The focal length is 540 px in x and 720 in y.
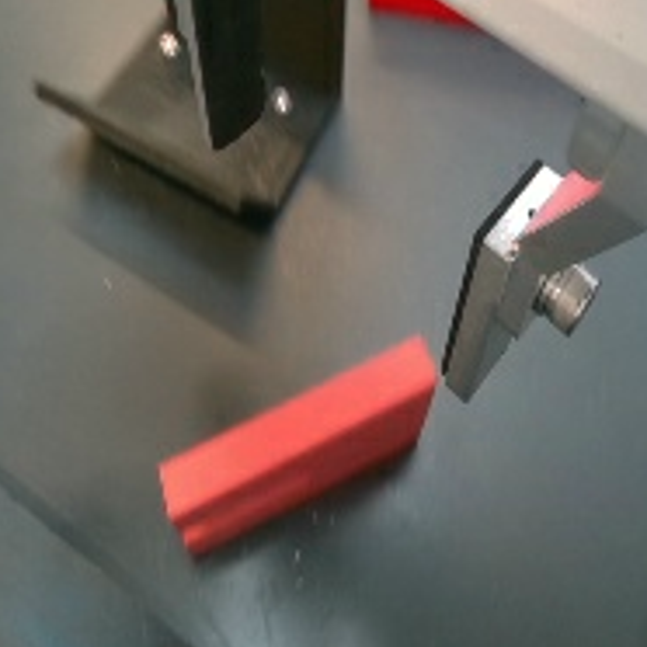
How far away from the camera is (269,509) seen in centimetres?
20.9

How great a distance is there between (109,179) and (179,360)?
0.313 ft

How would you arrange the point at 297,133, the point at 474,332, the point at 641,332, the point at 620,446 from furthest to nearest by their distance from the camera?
the point at 297,133
the point at 641,332
the point at 620,446
the point at 474,332

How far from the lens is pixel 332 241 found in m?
0.272

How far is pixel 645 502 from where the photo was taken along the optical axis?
221 mm

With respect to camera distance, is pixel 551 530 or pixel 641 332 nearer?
pixel 551 530

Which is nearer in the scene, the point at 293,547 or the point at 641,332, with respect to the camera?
the point at 293,547

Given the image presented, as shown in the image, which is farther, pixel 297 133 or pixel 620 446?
pixel 297 133

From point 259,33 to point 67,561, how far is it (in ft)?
0.505

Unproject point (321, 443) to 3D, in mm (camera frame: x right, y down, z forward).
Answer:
(-1, 31, 189)

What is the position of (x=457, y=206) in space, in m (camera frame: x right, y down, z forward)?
(0.069, -0.045, 0.282)

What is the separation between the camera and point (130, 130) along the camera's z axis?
25.1 centimetres

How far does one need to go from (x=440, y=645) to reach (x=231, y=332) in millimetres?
132

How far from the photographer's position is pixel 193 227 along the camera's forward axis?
0.902ft

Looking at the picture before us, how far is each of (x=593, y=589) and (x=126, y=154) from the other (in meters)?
0.270

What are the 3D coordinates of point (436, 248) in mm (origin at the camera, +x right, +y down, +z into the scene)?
(56, -28, 271)

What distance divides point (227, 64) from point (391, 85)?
0.176 metres

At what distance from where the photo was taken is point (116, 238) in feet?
0.891

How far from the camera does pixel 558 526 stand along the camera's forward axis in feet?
0.711

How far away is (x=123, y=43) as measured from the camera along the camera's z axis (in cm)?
33.1

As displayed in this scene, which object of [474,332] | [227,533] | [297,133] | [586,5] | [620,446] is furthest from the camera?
[297,133]

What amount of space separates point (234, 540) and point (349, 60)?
0.221 metres

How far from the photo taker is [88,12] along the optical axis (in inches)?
13.51
